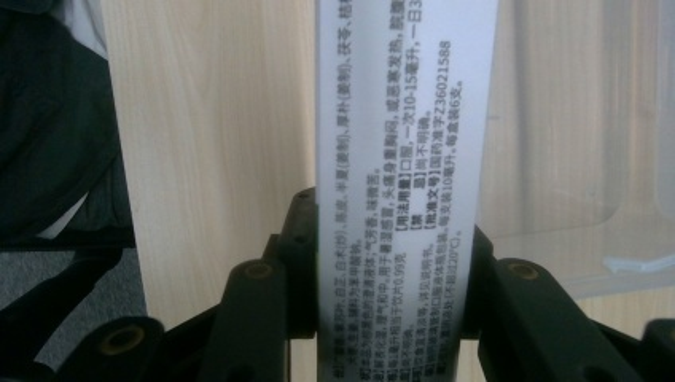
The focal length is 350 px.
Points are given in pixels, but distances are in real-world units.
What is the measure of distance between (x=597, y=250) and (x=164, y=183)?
1.202 ft

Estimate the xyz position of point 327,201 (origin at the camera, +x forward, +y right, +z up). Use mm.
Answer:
(65, -2, -2)

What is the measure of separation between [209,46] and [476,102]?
0.765 ft

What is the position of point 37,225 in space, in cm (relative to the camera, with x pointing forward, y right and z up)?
(32.2, -28.0, -3.2)

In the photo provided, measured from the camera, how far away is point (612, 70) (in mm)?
279

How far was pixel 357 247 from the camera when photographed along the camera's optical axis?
6.7 centimetres

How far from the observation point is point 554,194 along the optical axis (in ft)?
0.953

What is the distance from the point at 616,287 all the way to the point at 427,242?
1.143ft

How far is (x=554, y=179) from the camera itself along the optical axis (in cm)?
28.8

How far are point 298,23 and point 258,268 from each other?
0.224 m

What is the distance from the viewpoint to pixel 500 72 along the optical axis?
0.269 m

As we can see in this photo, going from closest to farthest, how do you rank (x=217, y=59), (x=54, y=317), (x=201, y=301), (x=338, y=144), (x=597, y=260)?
(x=338, y=144) → (x=217, y=59) → (x=201, y=301) → (x=597, y=260) → (x=54, y=317)

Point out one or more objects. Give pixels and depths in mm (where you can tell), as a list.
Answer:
- table [215, 159]: 258 mm
- clear plastic bins [575, 144]
- carton [401, 159]: 63 mm

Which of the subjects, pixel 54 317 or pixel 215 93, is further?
pixel 54 317

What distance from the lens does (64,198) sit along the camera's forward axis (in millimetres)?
321

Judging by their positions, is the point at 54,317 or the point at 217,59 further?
the point at 54,317

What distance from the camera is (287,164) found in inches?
10.40

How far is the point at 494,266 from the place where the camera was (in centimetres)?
7.3
